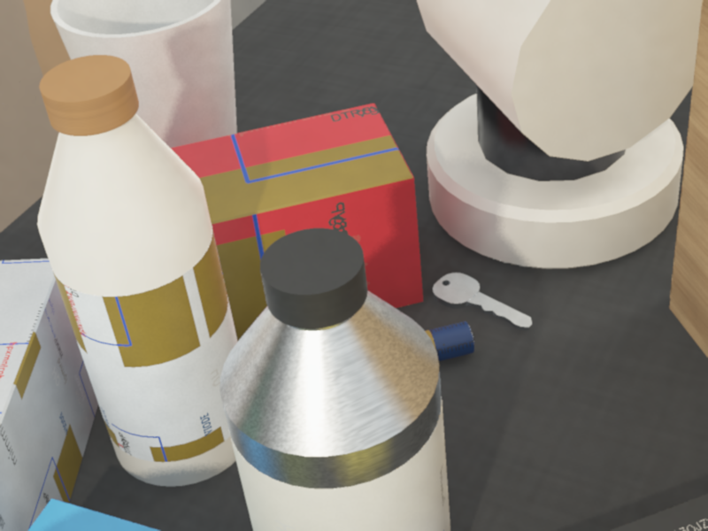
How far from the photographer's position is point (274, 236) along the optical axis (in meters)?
0.485

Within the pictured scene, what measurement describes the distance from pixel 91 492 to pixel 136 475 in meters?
0.019

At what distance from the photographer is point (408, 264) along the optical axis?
514 millimetres

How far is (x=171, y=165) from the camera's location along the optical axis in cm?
39.3

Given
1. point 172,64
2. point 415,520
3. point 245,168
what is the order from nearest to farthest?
point 415,520 < point 245,168 < point 172,64

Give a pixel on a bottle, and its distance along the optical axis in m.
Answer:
[137, 275], 0.390 m

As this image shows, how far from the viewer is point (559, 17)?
0.457m

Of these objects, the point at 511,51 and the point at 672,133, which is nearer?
the point at 511,51

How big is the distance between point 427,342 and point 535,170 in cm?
19.9

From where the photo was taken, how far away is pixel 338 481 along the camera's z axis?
1.103 ft

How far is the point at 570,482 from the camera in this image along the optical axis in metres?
0.442

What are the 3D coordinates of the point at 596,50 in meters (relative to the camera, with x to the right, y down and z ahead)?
(0.101, -0.089, 0.473)

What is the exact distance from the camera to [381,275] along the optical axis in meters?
0.514

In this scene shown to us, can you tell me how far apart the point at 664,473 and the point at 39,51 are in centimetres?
80.1

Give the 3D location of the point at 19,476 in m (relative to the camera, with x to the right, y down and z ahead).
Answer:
(-0.120, 0.076, 0.409)

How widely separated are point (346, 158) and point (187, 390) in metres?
0.132

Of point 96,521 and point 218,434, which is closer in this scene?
point 96,521

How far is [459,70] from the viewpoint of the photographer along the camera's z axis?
689 mm
